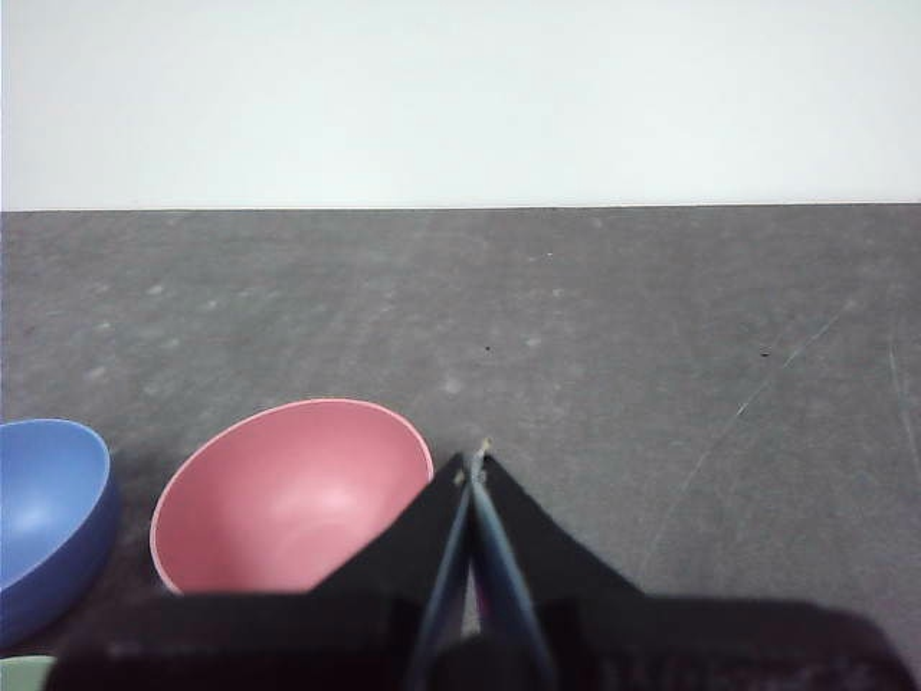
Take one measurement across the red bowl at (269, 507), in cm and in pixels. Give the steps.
True size ≈ 15.0 cm
Opposite edges: (167, 586), (392, 411)
Size in pixels = √((392 - 167)² + (586 - 411)²) = 285 px
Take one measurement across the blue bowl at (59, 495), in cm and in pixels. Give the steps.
True size ≈ 11.9 cm
Opposite edges: (59, 421), (59, 613)
Size in pixels = 613 - 421 = 192 px
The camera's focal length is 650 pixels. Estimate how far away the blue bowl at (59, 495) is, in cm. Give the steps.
Distance from the camera = focal length · true size / size in pixels = 650 · 11.9 / 192 = 40.3 cm
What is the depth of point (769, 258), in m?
0.65
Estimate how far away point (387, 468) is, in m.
0.41
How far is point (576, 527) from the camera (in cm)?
40.8
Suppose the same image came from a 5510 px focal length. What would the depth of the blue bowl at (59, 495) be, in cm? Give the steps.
Distance from the camera = focal length · true size / size in pixels = 5510 · 11.9 / 192 = 341.5 cm
